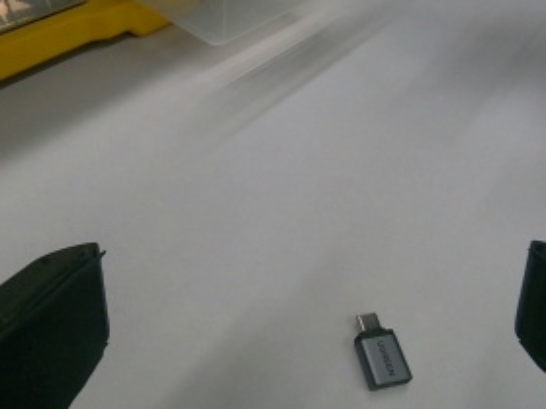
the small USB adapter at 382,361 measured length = 2.6 centimeters
